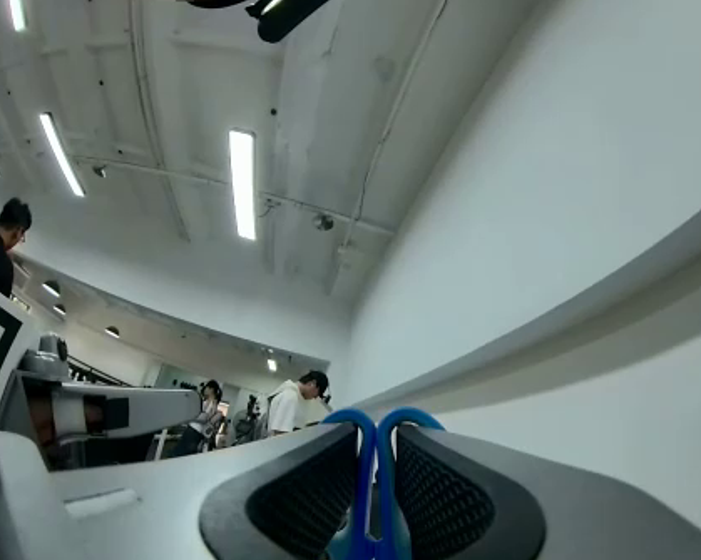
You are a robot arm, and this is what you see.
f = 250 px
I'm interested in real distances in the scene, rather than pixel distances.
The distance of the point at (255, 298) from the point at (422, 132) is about 287 cm.
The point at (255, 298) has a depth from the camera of 344 cm.
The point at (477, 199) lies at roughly 101 cm from the camera.
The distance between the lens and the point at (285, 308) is 346 cm.
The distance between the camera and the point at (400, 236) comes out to 218 cm.
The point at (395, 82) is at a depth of 156 cm.
